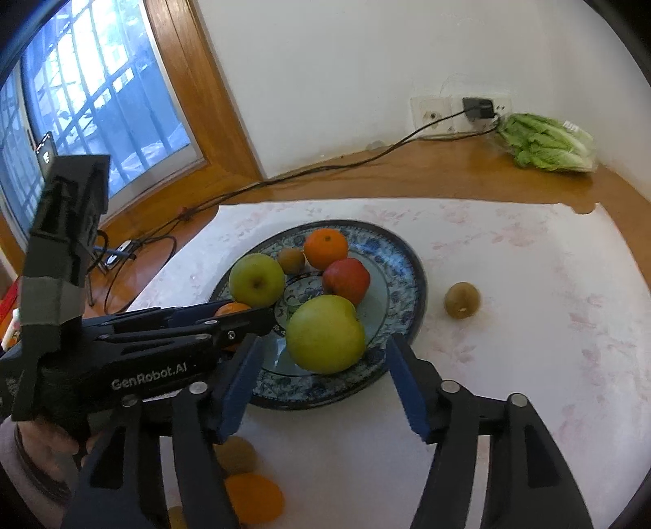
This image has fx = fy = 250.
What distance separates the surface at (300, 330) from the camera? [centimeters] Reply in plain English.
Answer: From where the picture was taken, the surface at (300, 330) is about 12.8 centimetres away.
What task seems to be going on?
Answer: Moving fruit on or off a plate
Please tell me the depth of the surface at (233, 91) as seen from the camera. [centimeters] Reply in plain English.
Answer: Measured from the camera, the surface at (233, 91) is 35.4 centimetres away.
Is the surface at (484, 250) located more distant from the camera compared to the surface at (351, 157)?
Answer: no
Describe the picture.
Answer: A black gripper reaches over a table with a white patterned cloth, where a blue-patterned plate holds assorted fruit, with more round fruit around it and a leafy green vegetable near the wall.
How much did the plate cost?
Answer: I can't tell the plate's price from a photo.
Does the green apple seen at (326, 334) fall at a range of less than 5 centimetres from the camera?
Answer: no
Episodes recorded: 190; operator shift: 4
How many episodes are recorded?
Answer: 190 episodes are recorded.
